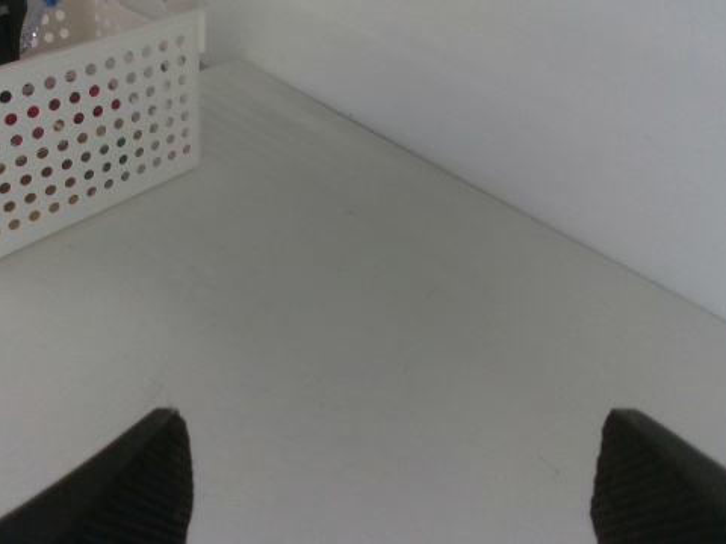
How far does pixel column 68, row 219 lie from the point of view of this shot? (Unit: centimetres) Just the number.
52.2

Pick the farther one: pixel column 504, row 470 or pixel column 625, row 414.
pixel column 504, row 470

Compared with pixel column 341, row 387, is pixel column 192, row 118 closer to the camera? Write 1 for yes and 0 for no.
0

Of the two, pixel column 511, row 180 and pixel column 186, row 299, which is closest to the camera?
pixel column 186, row 299

Report the point-to-point distance between pixel column 625, row 414 and pixel column 68, row 219. (Unit: centimetres) Just the number.
49.3

From pixel column 341, row 387, how far is pixel column 511, row 180? (Unit: centimetres) Just the number.
26.8

Give me the direct distance from pixel column 192, row 118 to pixel column 186, row 299. (Unit: centimetres) Just the number.
16.9

